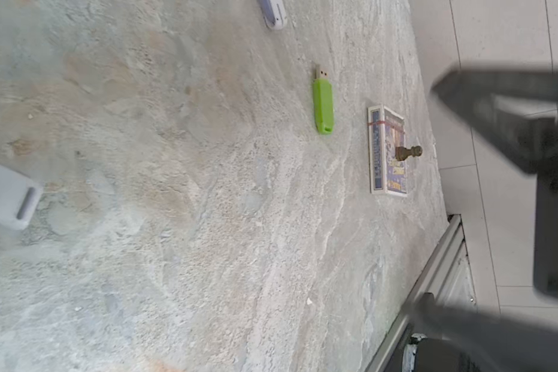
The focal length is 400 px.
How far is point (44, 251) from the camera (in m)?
0.161
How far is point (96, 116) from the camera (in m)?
0.182
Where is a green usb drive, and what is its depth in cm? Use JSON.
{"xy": [324, 103], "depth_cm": 34.2}
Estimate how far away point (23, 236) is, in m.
0.155
